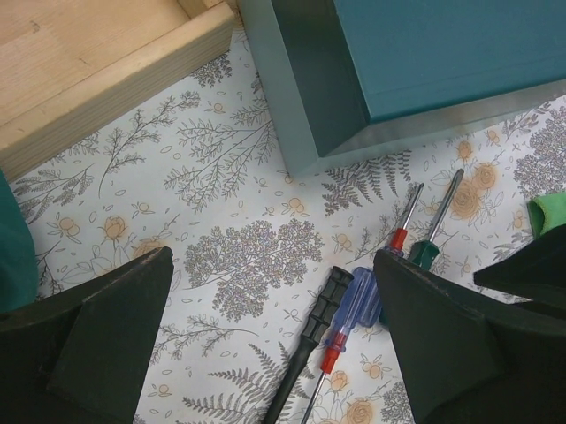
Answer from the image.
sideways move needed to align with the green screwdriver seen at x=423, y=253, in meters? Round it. 0.14 meters to the right
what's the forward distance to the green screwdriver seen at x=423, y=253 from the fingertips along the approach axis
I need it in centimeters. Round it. 11 centimeters
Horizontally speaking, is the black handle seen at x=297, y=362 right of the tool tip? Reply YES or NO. YES
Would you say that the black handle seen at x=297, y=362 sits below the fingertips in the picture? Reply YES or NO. YES
